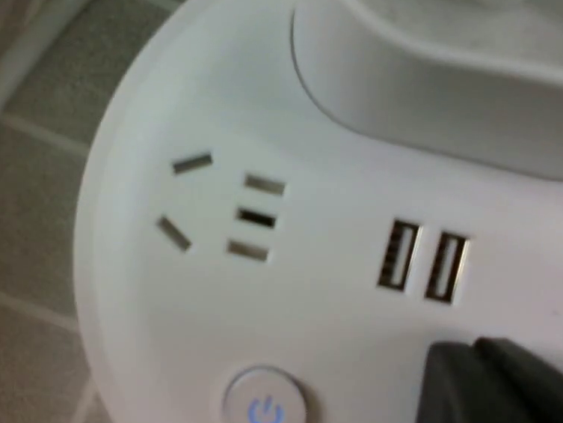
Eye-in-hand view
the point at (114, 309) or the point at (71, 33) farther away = The point at (71, 33)
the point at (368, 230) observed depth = 12.7 centimetres
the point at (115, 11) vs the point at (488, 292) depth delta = 2.8 centimetres
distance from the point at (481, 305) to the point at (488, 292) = 0.3 centimetres
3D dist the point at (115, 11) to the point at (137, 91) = 3.7 centimetres
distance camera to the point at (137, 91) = 12.9 centimetres
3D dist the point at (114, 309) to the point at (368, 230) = 5.1 centimetres
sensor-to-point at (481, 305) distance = 12.7 centimetres
